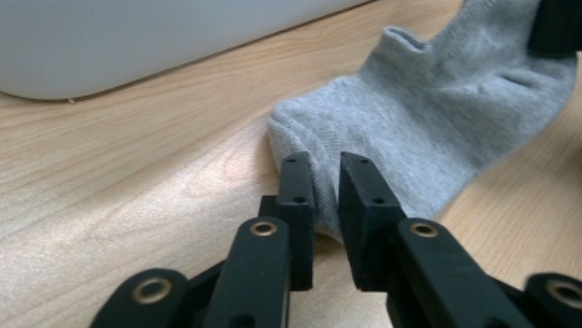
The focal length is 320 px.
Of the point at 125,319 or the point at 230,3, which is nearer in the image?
the point at 125,319

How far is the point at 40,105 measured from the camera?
11.1cm

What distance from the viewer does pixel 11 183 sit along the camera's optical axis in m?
0.095

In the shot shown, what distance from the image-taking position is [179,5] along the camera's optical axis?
4.53 inches

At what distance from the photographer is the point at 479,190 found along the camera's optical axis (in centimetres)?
15.8

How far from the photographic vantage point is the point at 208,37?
138 millimetres

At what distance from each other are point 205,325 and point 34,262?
0.069 meters

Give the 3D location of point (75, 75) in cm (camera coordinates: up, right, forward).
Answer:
(3.0, -7.2, 10.7)

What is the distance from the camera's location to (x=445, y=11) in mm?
274

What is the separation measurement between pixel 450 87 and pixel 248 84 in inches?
3.50

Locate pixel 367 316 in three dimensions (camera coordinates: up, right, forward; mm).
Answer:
(-51, 25, 106)

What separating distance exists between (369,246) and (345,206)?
0.016m

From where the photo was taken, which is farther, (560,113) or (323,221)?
(560,113)

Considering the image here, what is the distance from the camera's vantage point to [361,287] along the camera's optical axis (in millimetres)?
76

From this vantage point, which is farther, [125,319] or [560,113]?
[560,113]

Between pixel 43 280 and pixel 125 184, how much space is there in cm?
3.4

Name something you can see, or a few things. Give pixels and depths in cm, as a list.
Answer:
- grey sock (439, 125): 14.2 cm

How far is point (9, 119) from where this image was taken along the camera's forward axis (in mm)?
105
